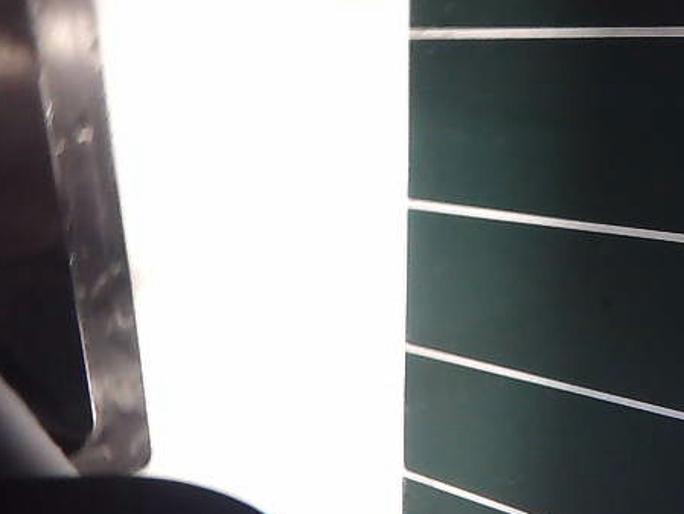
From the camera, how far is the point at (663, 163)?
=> Approximately 26.8 cm
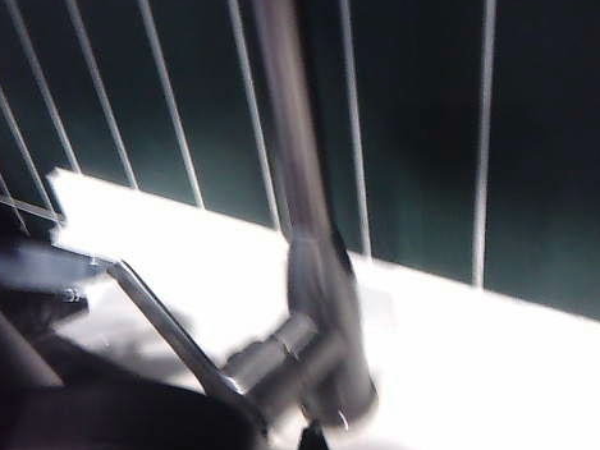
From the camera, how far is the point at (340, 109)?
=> Approximately 34.2 cm
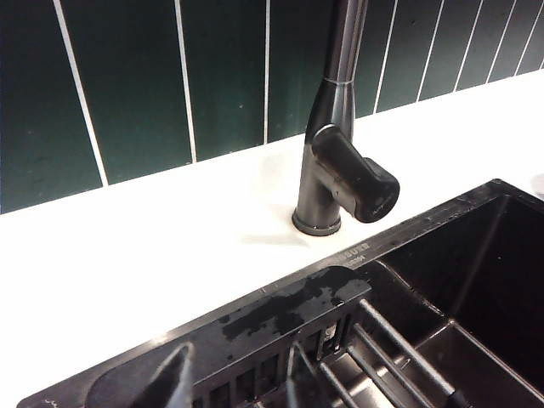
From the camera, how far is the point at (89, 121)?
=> Approximately 28.8 cm
